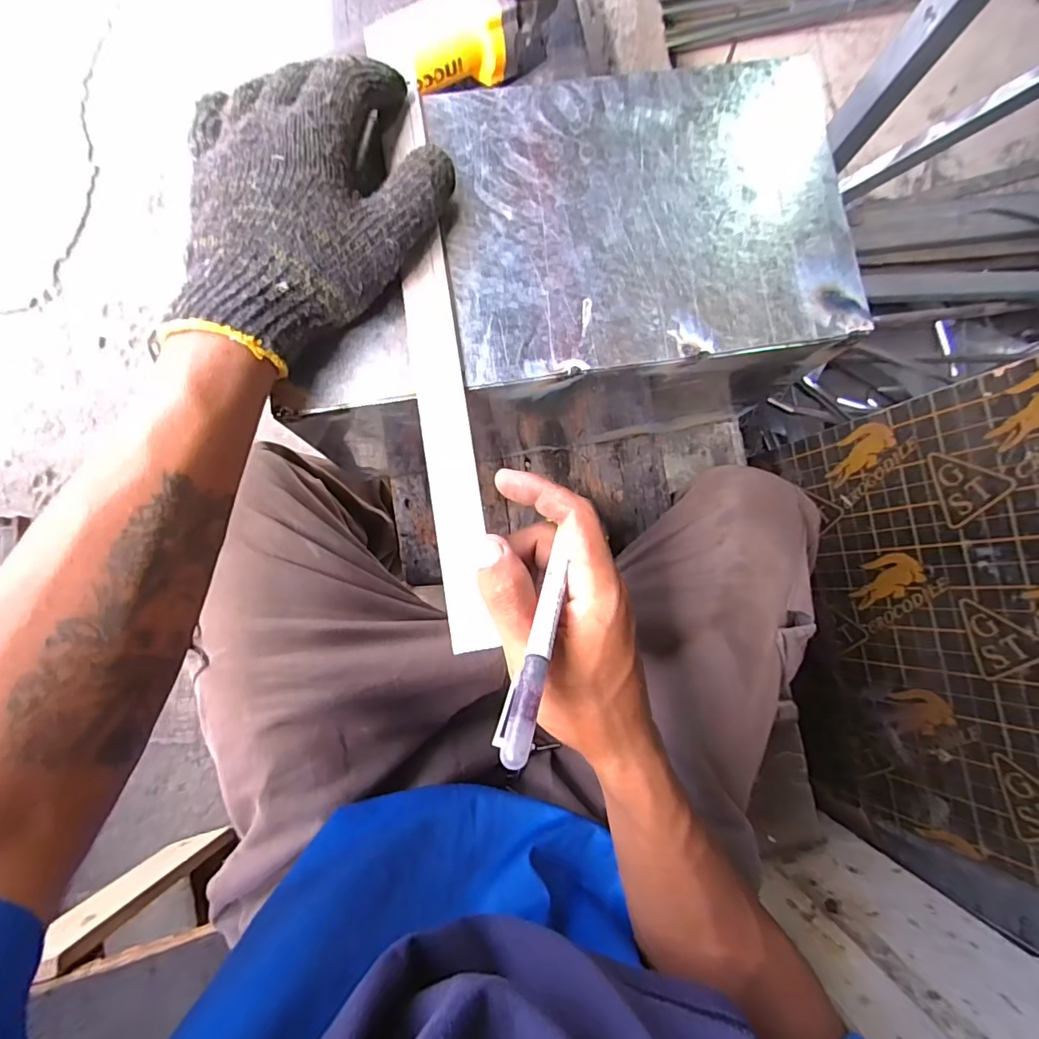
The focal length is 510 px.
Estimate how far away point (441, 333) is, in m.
0.277
